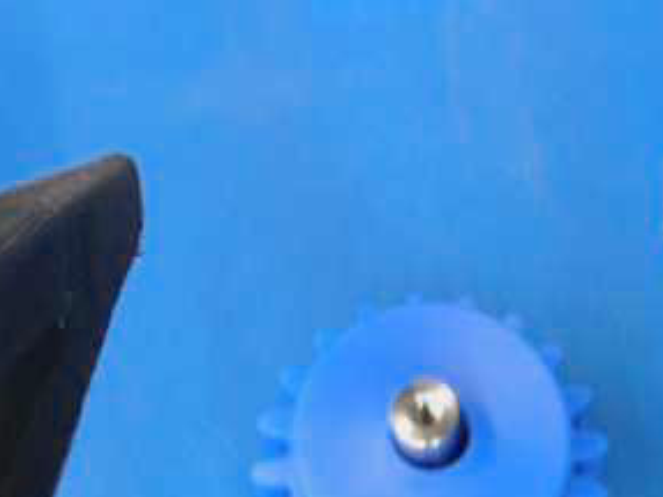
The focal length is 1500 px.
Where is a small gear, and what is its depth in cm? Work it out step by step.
Location: (426, 477)
Edges: (262, 460), (601, 460)
Apparent span = 601 − 262 = 339 px
Physical span ≈ 6.1 cm
Distance from the camera = focal length × physical span / apparent span = 1500 × 6.1 / 339 = 27.0 cm
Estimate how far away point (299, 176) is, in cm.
32.9
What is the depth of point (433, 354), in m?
0.26
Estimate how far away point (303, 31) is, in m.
0.35
